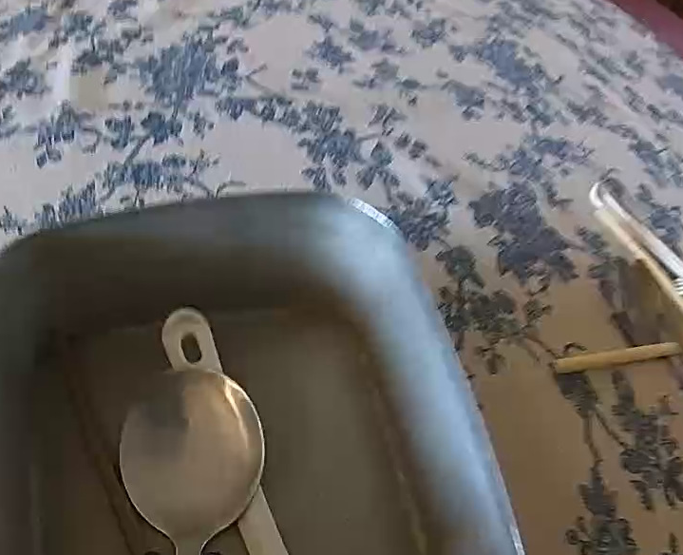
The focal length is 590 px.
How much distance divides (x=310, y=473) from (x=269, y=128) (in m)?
0.186

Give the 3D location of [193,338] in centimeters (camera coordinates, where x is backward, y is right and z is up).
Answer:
(-18.0, -4.7, -1.9)

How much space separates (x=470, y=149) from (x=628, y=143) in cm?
14.4

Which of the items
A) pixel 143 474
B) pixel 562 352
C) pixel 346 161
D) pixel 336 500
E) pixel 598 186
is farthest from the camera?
pixel 598 186

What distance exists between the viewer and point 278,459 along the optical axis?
0.172 m

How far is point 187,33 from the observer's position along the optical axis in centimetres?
37.1

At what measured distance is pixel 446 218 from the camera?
0.875ft

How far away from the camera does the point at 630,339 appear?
240 millimetres

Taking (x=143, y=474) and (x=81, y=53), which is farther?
(x=81, y=53)

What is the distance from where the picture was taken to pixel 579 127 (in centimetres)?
36.1

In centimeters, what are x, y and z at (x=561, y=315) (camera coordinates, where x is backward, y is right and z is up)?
(-23.9, 9.5, -1.1)

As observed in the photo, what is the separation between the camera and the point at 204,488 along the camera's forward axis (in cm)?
14.2

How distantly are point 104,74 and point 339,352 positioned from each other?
0.785 ft

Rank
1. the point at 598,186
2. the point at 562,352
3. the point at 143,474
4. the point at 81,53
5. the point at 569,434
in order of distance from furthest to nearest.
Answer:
the point at 81,53 → the point at 598,186 → the point at 562,352 → the point at 569,434 → the point at 143,474

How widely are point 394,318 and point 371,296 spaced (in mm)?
15

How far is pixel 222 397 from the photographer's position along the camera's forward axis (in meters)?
0.154

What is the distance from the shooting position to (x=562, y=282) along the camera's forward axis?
0.830 ft

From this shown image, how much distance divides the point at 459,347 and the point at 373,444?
5.7 cm

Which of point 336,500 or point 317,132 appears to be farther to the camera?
point 317,132

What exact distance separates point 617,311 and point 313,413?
0.156 metres

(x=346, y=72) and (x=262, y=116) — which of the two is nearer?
(x=262, y=116)

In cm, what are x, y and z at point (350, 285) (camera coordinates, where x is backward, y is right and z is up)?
(-19.7, 0.3, -0.3)

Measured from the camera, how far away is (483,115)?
341mm
